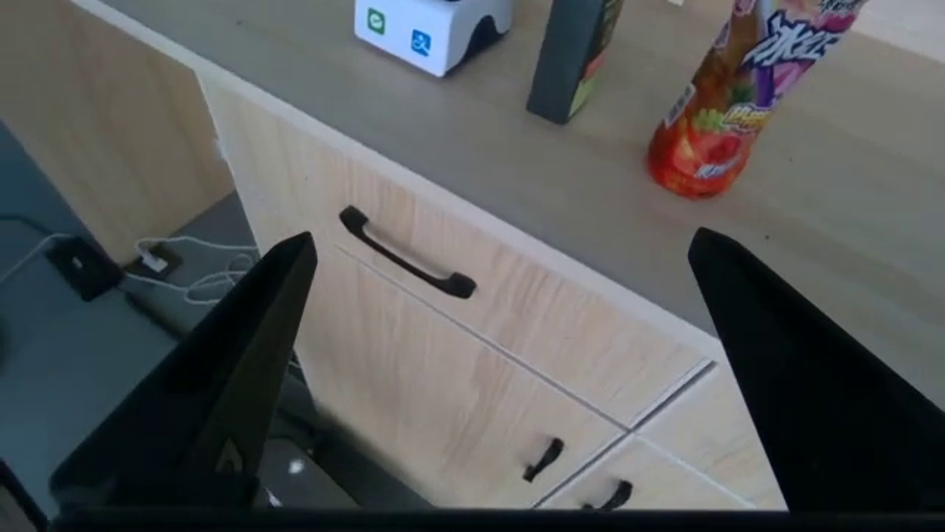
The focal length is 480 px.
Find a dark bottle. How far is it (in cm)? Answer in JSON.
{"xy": [573, 59], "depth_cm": 32.9}
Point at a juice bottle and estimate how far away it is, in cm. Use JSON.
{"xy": [731, 102], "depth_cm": 26.6}
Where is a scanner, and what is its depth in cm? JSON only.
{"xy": [427, 27], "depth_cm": 35.8}
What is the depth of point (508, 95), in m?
0.39
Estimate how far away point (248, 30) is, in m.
0.42
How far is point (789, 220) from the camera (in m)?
0.34
